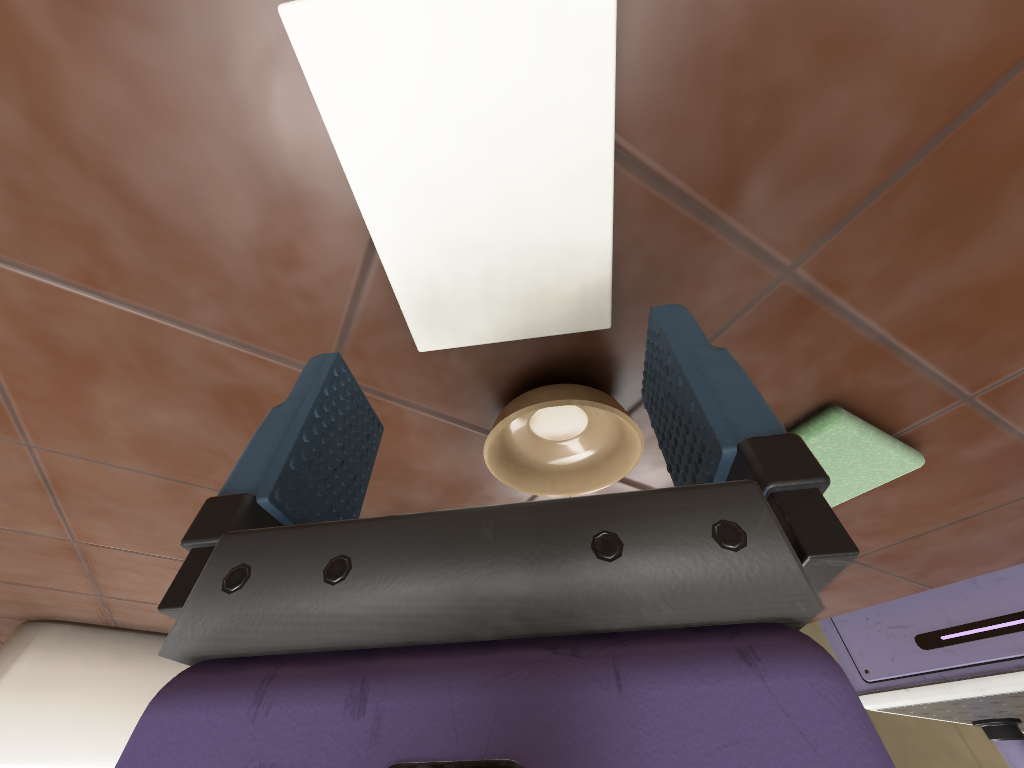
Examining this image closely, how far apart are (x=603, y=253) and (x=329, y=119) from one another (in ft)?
0.333

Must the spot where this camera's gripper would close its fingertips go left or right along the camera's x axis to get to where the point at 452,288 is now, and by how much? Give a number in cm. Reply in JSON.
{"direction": "left", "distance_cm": 2.0}

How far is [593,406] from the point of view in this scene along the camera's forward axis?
6.76 inches

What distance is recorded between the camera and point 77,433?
0.232 m

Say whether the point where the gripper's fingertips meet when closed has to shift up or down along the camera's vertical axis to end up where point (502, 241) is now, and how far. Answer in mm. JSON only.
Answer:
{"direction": "up", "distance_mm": 51}

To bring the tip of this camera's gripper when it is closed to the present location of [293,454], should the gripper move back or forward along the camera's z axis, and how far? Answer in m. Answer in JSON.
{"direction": "back", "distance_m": 0.036}

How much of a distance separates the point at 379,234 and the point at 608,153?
0.085 meters

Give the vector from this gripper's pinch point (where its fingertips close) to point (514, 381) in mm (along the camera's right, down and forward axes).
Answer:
(5, 2, 70)

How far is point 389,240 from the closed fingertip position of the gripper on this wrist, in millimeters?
68

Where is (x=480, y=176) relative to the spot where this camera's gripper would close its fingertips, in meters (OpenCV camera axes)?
(-0.007, -0.067, 0.001)

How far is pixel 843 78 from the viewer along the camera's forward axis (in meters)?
0.116

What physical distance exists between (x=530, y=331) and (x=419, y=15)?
4.28 inches

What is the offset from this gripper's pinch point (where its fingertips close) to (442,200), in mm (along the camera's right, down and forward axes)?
(-20, -61, 6)

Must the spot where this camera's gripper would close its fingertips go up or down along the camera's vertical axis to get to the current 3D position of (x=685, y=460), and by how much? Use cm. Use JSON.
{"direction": "down", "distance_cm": 2.2}

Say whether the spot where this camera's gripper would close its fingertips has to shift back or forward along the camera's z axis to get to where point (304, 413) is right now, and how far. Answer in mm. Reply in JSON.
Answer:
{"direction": "back", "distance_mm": 28}

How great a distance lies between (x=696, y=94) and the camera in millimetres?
119

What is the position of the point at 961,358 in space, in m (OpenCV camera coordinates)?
(0.217, -0.012, 0.190)

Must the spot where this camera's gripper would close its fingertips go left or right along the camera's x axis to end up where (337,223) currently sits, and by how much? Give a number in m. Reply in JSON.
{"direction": "left", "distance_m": 0.061}

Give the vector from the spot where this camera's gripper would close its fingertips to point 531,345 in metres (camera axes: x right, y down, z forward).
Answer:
(0.013, -0.015, 0.054)

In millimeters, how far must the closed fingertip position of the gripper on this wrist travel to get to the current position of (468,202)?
62
